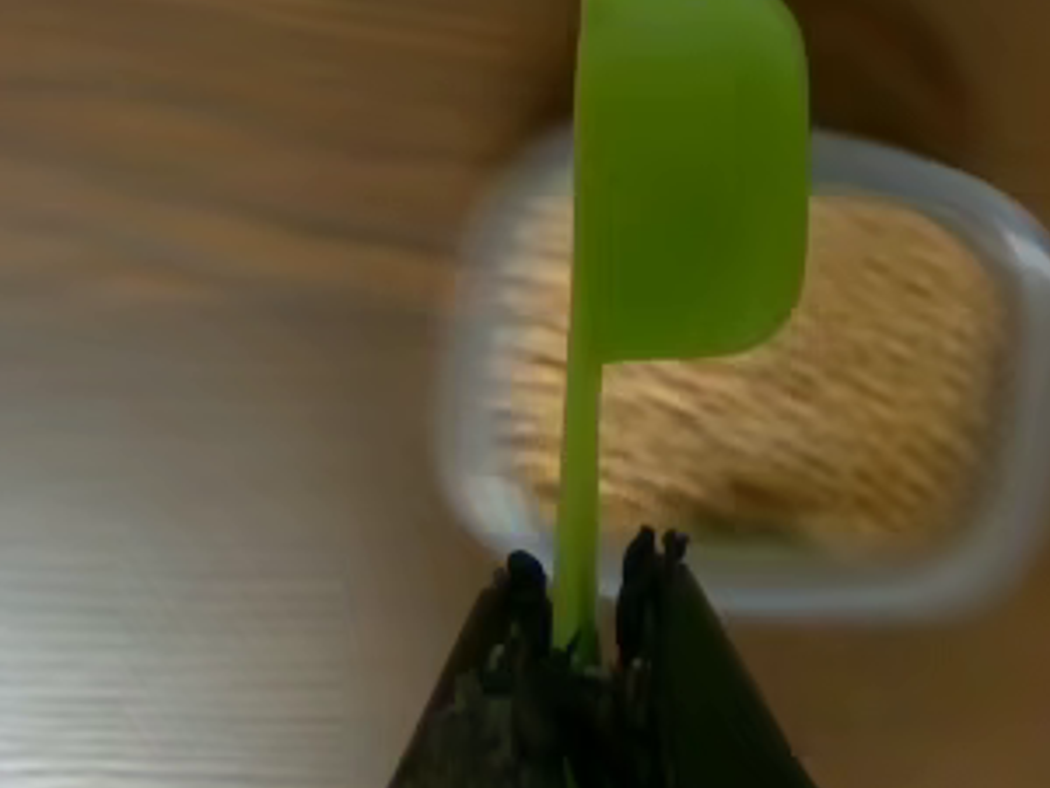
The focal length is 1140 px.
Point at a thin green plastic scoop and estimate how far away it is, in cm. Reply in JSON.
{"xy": [687, 57], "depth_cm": 11.3}
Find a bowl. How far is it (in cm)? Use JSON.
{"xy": [953, 576], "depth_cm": 30.2}
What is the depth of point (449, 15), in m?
0.325
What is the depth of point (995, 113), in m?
0.380
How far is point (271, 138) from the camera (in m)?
0.314
